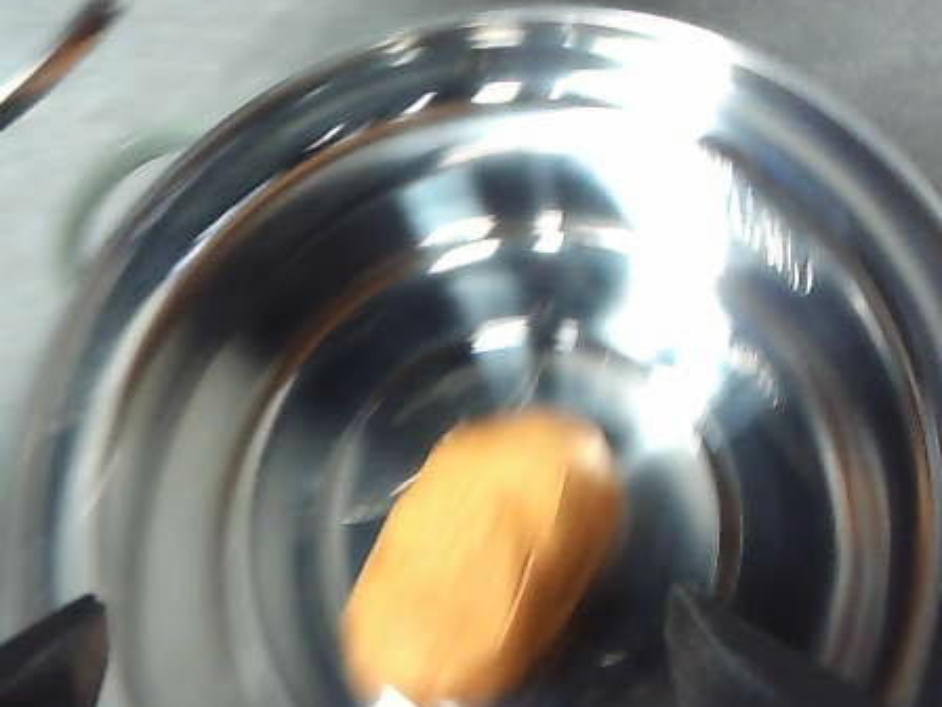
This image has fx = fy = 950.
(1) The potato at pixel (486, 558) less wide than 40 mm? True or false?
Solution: False
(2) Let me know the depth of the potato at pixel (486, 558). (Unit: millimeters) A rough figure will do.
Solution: Roughly 240 mm
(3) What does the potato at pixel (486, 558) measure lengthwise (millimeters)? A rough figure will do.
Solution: Roughly 86 mm
